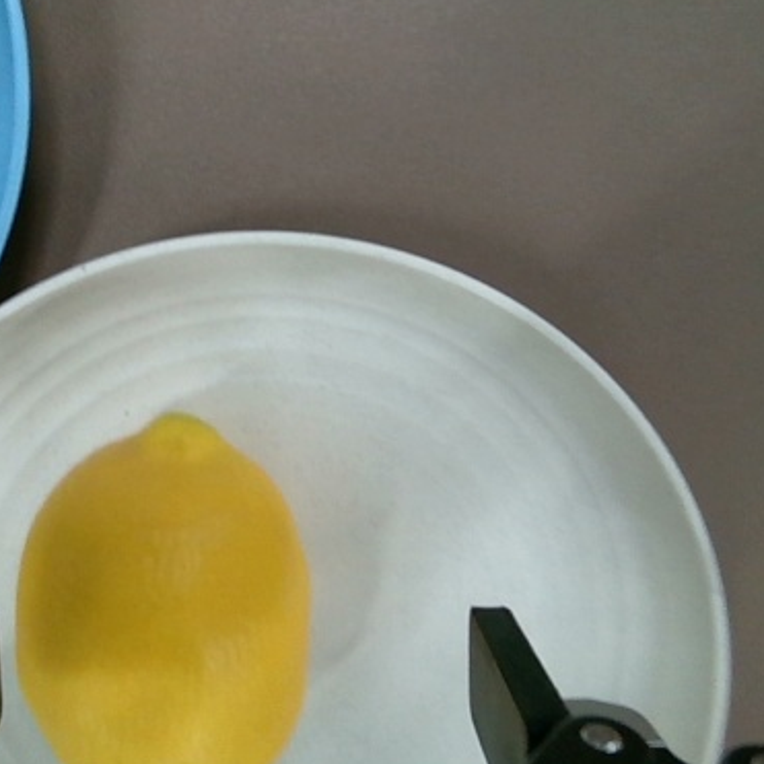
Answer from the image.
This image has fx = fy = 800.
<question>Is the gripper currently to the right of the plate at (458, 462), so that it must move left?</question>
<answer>nope</answer>
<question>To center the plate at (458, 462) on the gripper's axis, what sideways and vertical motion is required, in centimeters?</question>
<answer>right 5.3 and up 2.4</answer>
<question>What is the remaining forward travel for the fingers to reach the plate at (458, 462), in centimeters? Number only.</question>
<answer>3.5</answer>
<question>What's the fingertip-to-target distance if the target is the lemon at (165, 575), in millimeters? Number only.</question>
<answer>18</answer>
